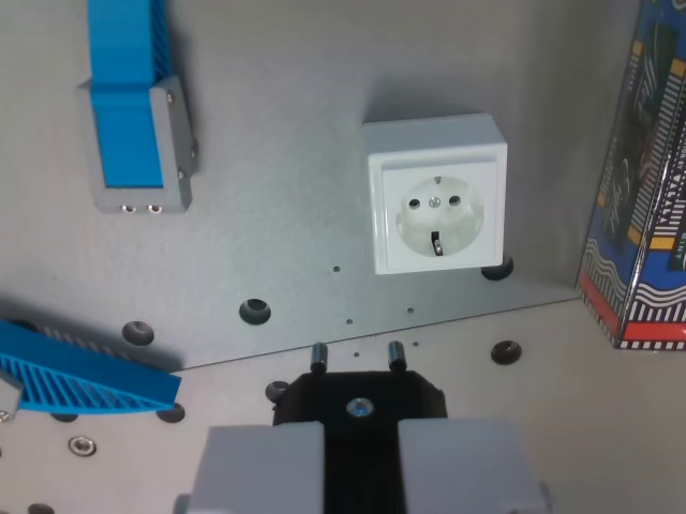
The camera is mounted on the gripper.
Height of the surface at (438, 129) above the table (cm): 2.0
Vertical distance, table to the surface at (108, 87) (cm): 3.3
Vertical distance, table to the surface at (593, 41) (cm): 0.0
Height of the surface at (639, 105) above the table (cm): 2.5
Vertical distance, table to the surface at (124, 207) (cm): 3.6
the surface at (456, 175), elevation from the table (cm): 5.1
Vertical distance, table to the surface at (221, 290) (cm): 0.0
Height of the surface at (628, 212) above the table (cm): 4.3
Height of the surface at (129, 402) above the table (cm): 3.2
